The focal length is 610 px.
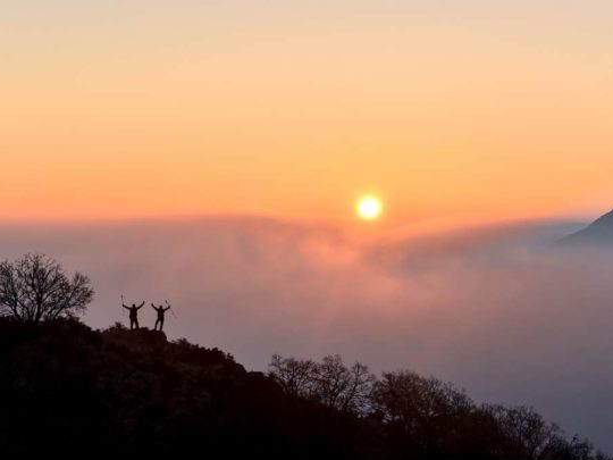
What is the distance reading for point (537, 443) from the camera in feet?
251

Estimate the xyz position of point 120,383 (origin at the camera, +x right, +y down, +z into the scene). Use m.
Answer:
(-15.91, 13.12, 52.42)

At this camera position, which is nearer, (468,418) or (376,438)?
(376,438)

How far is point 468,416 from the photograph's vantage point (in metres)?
72.2

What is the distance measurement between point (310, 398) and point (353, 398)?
283 inches

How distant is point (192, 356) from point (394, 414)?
25.9m

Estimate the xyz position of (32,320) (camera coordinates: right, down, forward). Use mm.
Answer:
(-26601, 8795, 59245)

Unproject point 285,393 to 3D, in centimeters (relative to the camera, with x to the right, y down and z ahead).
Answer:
(-204, 1595, 5968)

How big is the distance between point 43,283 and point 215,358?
807 inches

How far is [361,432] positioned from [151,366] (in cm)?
2012

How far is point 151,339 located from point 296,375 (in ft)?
61.1

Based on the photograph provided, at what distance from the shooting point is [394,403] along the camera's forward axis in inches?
2827

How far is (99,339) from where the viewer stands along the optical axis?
190 ft

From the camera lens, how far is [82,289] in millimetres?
66939

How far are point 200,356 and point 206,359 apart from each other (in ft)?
2.62

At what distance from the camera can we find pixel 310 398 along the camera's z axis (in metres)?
66.0

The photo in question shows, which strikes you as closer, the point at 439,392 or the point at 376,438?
the point at 376,438

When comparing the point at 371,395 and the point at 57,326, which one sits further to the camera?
the point at 371,395

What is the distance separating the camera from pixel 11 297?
62561mm

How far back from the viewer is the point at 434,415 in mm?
70047

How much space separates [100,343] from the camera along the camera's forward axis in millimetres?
57445
